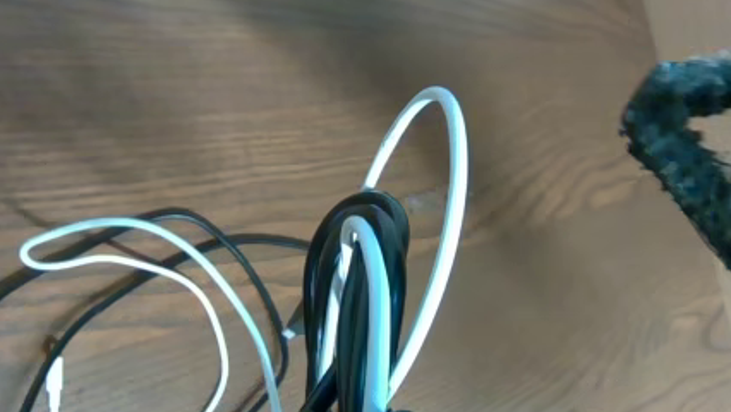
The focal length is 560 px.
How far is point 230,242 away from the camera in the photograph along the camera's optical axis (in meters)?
0.35

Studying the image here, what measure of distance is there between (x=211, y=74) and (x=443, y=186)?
21.3 centimetres

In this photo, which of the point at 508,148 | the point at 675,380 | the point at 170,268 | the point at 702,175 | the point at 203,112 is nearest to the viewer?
the point at 702,175

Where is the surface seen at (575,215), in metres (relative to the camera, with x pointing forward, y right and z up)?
(0.595, 0.223, -0.011)

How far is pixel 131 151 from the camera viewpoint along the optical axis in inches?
12.94

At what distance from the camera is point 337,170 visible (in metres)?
0.42

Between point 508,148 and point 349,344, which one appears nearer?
point 349,344

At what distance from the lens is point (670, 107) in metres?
0.12

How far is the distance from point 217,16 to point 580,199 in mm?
419

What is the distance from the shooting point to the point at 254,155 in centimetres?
37.9

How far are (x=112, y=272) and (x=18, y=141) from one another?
8.4 cm

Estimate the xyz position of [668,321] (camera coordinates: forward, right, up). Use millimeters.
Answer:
(671, 368, -141)

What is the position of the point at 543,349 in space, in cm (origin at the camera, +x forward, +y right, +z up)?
(51.8, 16.7, -13.5)

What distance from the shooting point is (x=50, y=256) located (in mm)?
290

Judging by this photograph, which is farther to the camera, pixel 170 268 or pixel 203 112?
pixel 203 112

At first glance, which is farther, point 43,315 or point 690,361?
point 690,361

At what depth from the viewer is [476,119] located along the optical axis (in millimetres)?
529

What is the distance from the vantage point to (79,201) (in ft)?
1.00

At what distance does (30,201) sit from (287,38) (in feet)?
0.69

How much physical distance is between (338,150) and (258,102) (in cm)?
7.0

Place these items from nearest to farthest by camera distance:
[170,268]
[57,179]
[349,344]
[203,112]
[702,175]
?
[349,344] → [702,175] → [57,179] → [170,268] → [203,112]

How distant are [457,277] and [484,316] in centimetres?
4.5

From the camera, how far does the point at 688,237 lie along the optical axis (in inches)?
29.49
